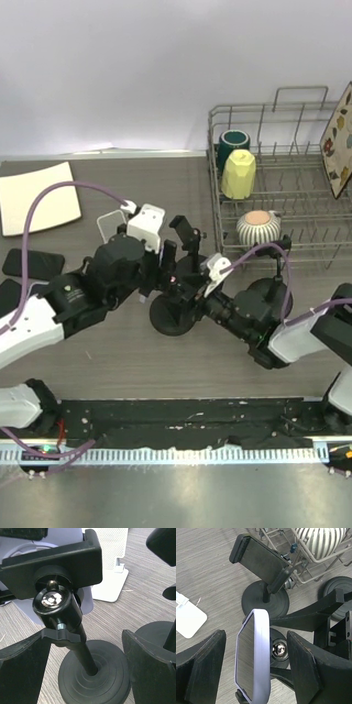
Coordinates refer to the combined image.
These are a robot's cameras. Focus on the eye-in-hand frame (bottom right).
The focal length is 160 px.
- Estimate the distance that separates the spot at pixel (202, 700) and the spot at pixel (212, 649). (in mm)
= 31
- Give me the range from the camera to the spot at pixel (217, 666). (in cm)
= 11.8
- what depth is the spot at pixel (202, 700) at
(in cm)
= 8.6
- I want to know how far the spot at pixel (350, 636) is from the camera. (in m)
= 0.175
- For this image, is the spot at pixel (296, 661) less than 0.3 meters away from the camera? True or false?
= True
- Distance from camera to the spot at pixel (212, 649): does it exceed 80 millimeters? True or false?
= True
